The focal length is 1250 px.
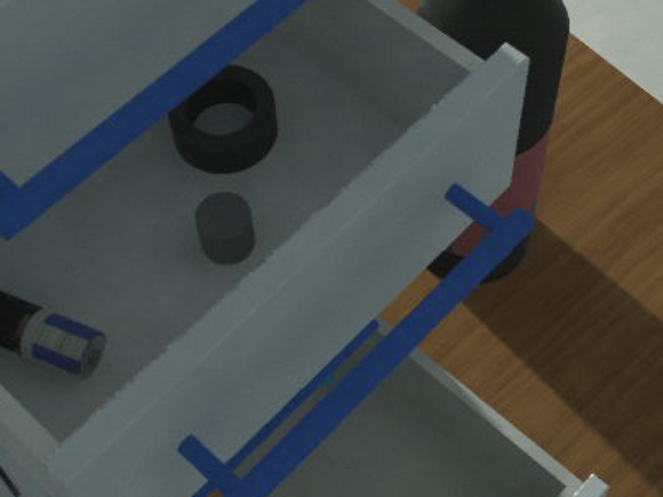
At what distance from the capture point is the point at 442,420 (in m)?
0.803

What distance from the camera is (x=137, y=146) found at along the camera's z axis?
575 mm

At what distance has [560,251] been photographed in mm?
896

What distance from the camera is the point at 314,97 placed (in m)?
0.586

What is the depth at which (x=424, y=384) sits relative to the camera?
0.782 m

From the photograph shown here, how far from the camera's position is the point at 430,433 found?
82.0 centimetres

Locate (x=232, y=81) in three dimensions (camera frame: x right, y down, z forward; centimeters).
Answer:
(-4.6, -7.7, 57.0)

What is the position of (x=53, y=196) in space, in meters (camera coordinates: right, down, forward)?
(-0.086, -0.016, 0.386)

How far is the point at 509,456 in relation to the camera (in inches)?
29.87

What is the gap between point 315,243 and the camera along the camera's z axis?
44.1 centimetres

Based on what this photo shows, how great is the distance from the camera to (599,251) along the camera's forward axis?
35.21 inches

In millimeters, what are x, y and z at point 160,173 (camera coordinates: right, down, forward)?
(-78, -34, 567)
